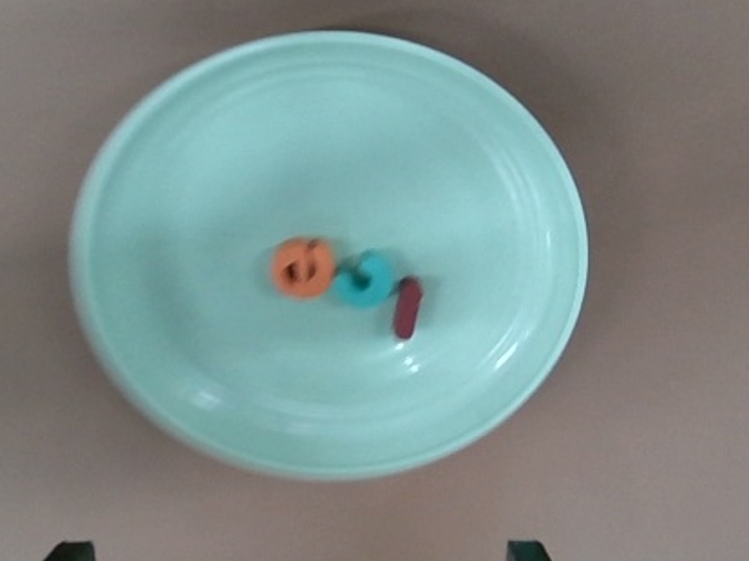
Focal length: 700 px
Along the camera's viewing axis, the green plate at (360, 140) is 26.6 cm out.
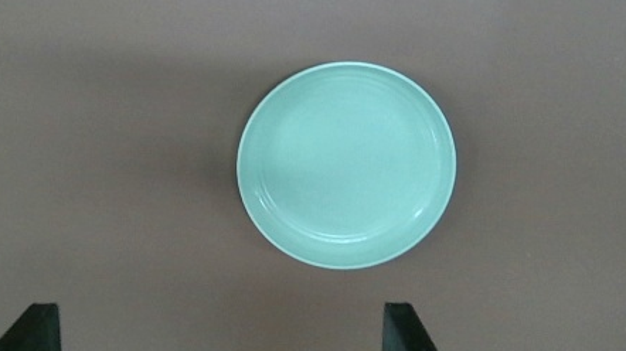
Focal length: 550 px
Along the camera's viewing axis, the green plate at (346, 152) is 51.4 cm out.
